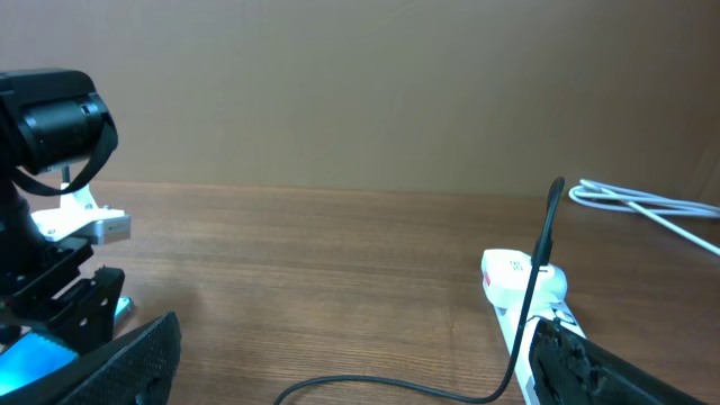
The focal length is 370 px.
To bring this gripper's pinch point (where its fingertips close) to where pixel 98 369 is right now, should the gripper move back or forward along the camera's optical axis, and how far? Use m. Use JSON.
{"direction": "back", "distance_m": 0.029}

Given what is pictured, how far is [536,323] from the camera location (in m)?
0.317

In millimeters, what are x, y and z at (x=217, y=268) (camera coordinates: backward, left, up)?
(-430, 164, -79)

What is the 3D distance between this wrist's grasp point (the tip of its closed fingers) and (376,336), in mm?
259

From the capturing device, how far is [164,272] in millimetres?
422

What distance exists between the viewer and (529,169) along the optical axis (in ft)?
1.972

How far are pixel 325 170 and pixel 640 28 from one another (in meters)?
0.500

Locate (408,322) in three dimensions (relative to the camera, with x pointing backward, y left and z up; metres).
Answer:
(-0.354, -0.051, -0.117)

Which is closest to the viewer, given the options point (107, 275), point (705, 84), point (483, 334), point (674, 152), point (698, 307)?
point (107, 275)

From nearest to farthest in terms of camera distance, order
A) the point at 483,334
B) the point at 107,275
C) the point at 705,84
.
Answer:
the point at 107,275 → the point at 483,334 → the point at 705,84

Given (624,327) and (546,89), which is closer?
(624,327)

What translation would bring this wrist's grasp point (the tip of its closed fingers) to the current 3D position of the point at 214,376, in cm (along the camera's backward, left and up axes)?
(-20.2, 11.6, -10.8)

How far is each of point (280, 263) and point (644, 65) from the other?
1.892 ft

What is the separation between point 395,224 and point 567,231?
0.243m

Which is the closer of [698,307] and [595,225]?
[698,307]

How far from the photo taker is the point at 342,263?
0.441m

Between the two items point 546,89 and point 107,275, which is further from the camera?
point 546,89

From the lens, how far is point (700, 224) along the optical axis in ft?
1.752

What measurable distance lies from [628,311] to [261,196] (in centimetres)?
51.6

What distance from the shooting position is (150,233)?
50.2 cm

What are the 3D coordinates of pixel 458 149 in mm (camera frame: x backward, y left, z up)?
(-595, -166, 86)

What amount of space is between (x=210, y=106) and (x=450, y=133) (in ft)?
1.288

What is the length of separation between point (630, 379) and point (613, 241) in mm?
522

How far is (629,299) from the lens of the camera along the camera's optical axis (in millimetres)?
383

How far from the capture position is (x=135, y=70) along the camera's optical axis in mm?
581

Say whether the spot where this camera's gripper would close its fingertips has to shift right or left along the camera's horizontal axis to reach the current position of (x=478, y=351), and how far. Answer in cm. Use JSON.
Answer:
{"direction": "right", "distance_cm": 10.9}

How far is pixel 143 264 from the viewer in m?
0.436
